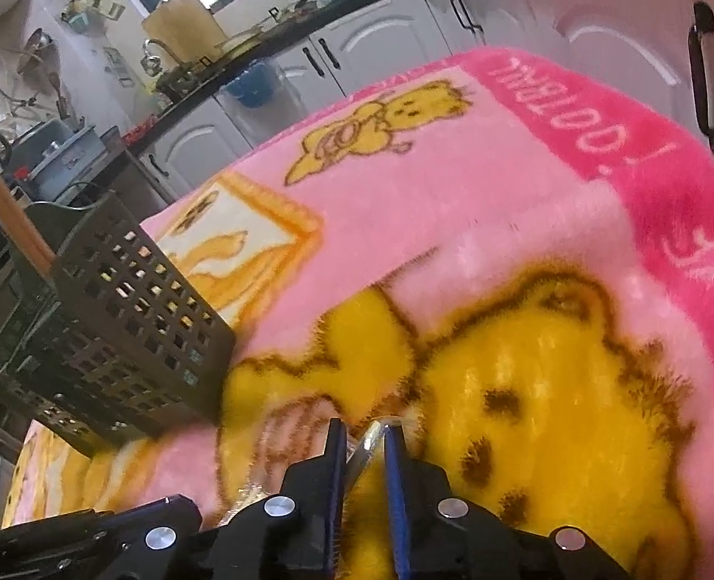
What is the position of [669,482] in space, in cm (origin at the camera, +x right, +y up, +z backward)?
(9.3, -5.3, -7.4)

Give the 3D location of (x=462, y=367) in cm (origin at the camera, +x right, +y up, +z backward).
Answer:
(4.1, -3.0, -14.4)

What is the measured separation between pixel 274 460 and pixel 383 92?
1.602ft

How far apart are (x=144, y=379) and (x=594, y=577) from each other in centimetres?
19.9

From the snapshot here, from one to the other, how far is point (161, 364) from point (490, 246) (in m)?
0.166

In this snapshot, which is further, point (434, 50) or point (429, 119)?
point (434, 50)

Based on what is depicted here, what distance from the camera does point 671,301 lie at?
111mm

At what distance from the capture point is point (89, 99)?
1.355m

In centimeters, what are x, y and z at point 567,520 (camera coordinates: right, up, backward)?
(6.2, -6.5, -8.4)

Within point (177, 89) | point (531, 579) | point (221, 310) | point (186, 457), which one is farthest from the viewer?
point (177, 89)

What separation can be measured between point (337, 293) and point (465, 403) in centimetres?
10.3

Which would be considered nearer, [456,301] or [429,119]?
[456,301]

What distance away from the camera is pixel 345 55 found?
1154 mm

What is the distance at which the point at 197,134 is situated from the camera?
132.9 cm

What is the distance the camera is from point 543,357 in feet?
0.424

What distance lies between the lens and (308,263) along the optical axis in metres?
0.252

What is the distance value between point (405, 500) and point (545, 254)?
11.7 cm

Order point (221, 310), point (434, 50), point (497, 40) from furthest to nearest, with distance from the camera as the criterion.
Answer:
1. point (434, 50)
2. point (497, 40)
3. point (221, 310)

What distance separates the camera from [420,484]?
84 mm

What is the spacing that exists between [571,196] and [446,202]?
0.277 ft

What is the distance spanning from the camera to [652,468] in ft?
0.261

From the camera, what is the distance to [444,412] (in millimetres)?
135

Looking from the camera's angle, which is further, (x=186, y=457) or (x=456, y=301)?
(x=186, y=457)
